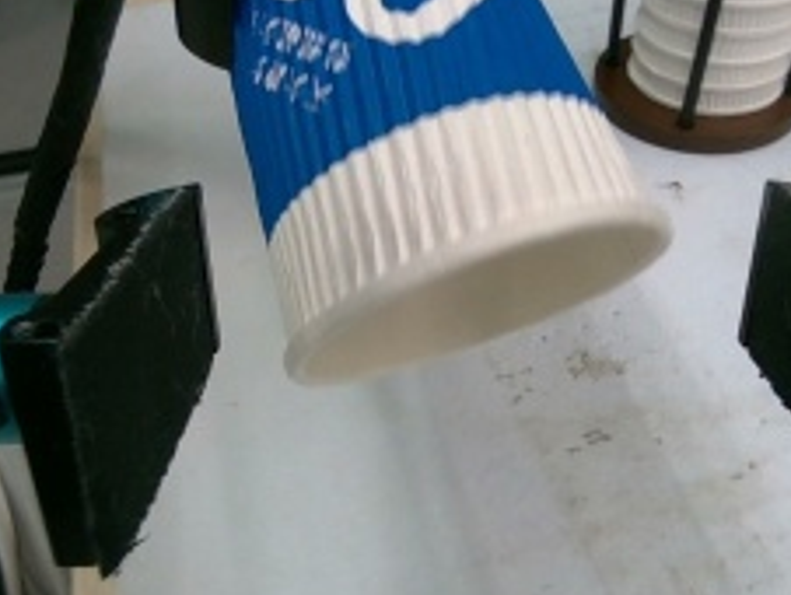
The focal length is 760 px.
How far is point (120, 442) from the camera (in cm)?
8.1
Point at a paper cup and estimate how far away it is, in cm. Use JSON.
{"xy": [460, 211], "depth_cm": 10.2}
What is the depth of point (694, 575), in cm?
22.6
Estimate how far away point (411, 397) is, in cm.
27.6
